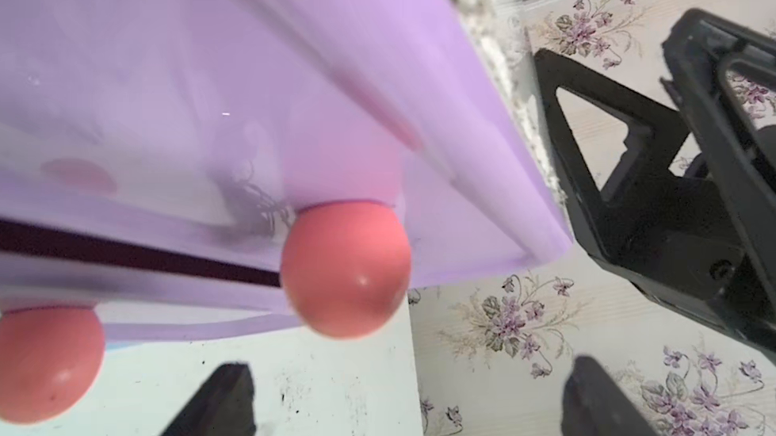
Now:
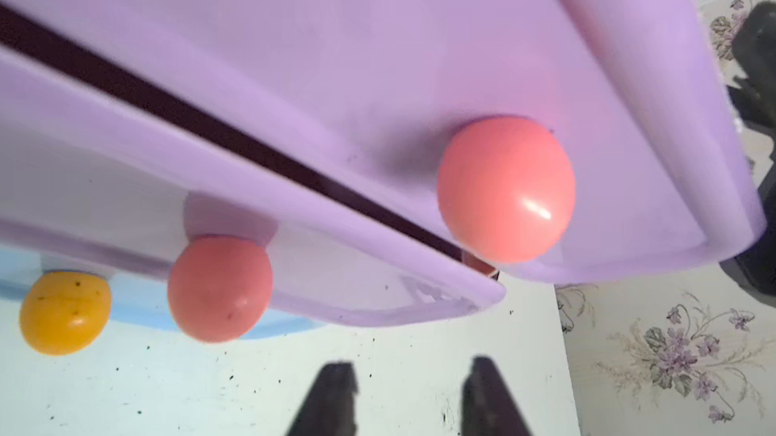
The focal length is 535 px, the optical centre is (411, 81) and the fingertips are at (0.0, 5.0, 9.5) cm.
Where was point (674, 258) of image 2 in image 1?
[502, 265]
